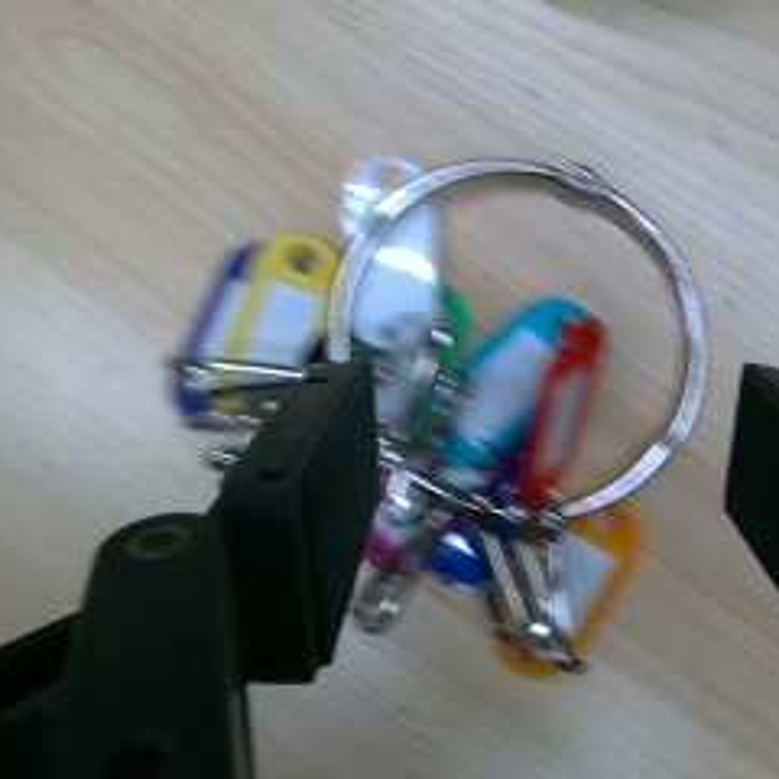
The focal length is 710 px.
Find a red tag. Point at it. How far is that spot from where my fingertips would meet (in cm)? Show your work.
Where the fingertips would meet: pixel (550, 443), depth ~ 11.2 cm
Red tag: pixel (569, 381), depth ~ 15.6 cm
Ahead = object depth - fingertip depth = 15.6 - 11.2 = 4.4 cm
Right of the fingertips ~ 0.8 cm
Down from the fingertips ~ -1.0 cm
Straight-line distance = sqrt(ahead**2 + right**2 + down**2) = sqrt(4.4**2 + 0.8**2 + (-1.0)**2) = 4.6 cm
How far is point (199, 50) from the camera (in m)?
0.17
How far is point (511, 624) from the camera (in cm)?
16.4
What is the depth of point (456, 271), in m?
0.17
